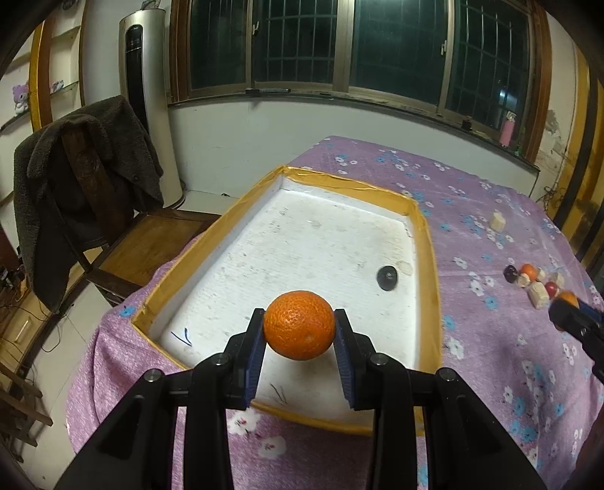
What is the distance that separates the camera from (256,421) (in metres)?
0.135

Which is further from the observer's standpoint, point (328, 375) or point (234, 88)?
point (234, 88)

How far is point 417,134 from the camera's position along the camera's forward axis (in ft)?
3.470

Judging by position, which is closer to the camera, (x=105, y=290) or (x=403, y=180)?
(x=403, y=180)

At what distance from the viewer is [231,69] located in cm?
122.8

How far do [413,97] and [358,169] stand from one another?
1.067 meters

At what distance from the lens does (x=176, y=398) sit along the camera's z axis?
0.201 ft

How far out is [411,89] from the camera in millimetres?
998

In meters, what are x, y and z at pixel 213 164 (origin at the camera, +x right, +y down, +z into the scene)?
(-0.675, -0.711, 1.650)

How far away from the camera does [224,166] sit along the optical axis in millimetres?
1630

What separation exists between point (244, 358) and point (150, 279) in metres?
0.639

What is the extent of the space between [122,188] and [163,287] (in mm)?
792

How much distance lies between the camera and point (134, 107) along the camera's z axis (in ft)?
3.363

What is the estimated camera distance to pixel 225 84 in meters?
1.302

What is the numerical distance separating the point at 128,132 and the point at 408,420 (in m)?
0.967

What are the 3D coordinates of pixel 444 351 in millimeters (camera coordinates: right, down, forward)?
(139, 93, 178)

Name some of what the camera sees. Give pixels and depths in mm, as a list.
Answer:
- dark plum (386, 278): 225 mm
- orange mandarin (298, 323): 95 mm
- yellow-rimmed white foam tray (424, 241): 253 mm

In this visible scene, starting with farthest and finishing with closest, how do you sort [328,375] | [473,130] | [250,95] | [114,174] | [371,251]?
[250,95], [473,130], [114,174], [371,251], [328,375]
